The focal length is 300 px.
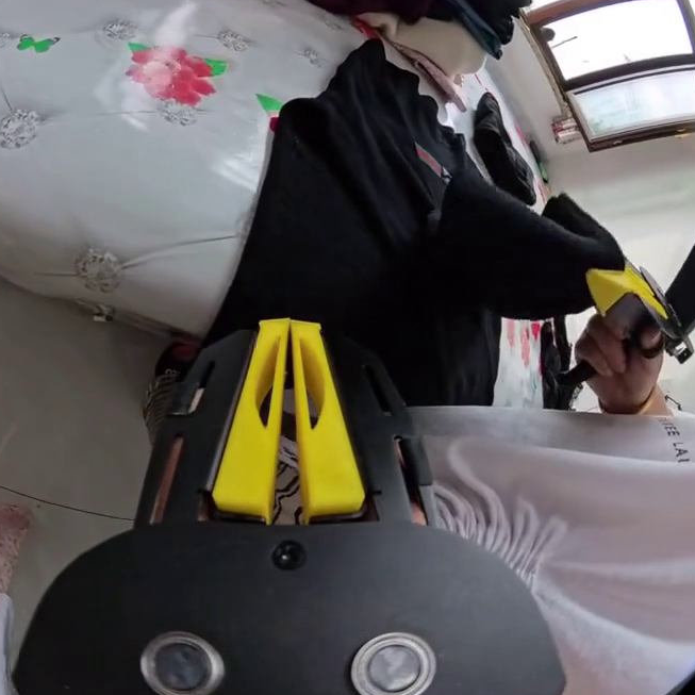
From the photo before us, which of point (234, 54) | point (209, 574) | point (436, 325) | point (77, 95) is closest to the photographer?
point (209, 574)

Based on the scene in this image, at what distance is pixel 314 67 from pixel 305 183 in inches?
8.74

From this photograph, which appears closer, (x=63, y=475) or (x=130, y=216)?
(x=130, y=216)

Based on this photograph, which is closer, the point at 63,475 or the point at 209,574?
the point at 209,574

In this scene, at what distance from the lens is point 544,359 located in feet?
3.617

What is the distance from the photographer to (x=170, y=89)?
178mm

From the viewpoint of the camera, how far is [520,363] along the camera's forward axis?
836 mm

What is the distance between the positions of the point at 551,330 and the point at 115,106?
4.610 feet

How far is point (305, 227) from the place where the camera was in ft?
0.898

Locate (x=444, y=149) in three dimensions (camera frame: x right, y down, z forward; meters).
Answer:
(0.217, -0.399, 0.527)

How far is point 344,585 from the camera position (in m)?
0.046

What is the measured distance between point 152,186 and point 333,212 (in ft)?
0.605

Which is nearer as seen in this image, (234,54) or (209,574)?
(209,574)

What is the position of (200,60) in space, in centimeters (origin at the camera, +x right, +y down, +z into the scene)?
(-14.0, -30.1, 19.5)

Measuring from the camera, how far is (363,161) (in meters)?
0.327

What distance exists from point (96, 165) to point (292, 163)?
0.186m

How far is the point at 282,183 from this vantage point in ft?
0.837

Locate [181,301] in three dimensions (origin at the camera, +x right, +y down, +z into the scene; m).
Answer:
(-0.135, -0.036, 0.217)

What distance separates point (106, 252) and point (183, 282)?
0.219 ft

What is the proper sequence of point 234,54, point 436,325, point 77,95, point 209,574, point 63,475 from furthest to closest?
point 63,475 → point 436,325 → point 234,54 → point 77,95 → point 209,574

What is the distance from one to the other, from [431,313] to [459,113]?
70.3 centimetres

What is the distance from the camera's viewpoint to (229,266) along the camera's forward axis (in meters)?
0.229

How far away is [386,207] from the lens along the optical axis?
1.170ft
